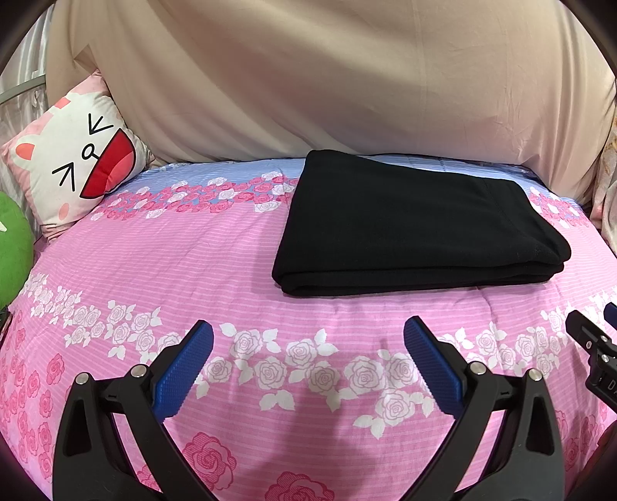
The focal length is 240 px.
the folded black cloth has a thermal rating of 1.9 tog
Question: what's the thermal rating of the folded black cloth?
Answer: 1.9 tog

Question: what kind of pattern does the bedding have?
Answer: it has pink and white roses with leaves over thin stripes on a pink background.

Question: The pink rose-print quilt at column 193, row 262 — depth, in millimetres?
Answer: About 236 millimetres

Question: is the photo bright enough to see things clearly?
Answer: yes, it's well lit

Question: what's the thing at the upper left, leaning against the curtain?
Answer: a cushion with a cartoon face

